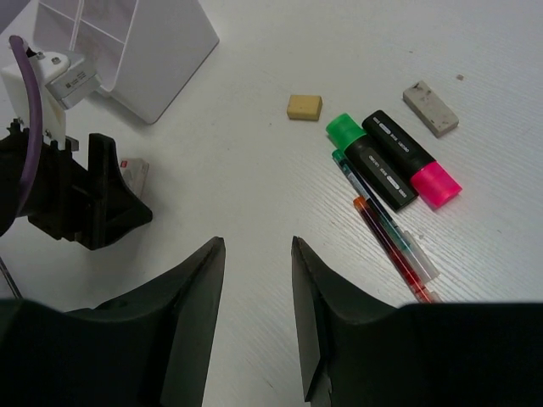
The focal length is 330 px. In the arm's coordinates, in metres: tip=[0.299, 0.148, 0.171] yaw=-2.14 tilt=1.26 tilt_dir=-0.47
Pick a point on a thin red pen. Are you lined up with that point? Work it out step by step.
Thin red pen: pixel (417, 287)
Where the gripper would land if lowered vertically: (319, 288)
Gap right in the picture ≈ 0.079 m
Gap up in the picture ≈ -0.004 m
Picture right, in the arm's axes = (cos(yaw), sin(yaw)) = (cos(-2.14), sin(-2.14)) = (-0.539, -0.842)
Picture up, in the arm's axes = (-sin(yaw), cos(yaw)) = (0.842, -0.539)
Move = gap right × picture right + gap up × picture up = 0.079 × (-0.539, -0.842) + (-0.004) × (0.842, -0.539) = (-0.046, -0.064) m
Goal = tip + move = (0.299, 0.148) + (-0.046, -0.064) = (0.253, 0.084) m
Length of the move = √((-0.046)² + (-0.064)²) = 0.079 m
Lined up (within 0.02 m)? 0.079 ≥ 0.02, so no
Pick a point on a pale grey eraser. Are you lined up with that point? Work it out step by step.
Pale grey eraser: pixel (427, 105)
Where the gripper would land if lowered vertically: (319, 288)
Gap right in the picture ≈ 0.108 m
Gap up in the picture ≈ 0.156 m
Picture right, in the arm's axes = (cos(yaw), sin(yaw)) = (cos(-2.14), sin(-2.14)) = (-0.539, -0.842)
Picture up, in the arm's axes = (-sin(yaw), cos(yaw)) = (0.842, -0.539)
Move = gap right × picture right + gap up × picture up = 0.108 × (-0.539, -0.842) + 0.156 × (0.842, -0.539) = (0.073, -0.175) m
Goal = tip + move = (0.299, 0.148) + (0.073, -0.175) = (0.372, -0.027) m
Length of the move = √(0.073² + (-0.175)²) = 0.190 m
Lined up (within 0.02 m)? 0.190 ≥ 0.02, so no
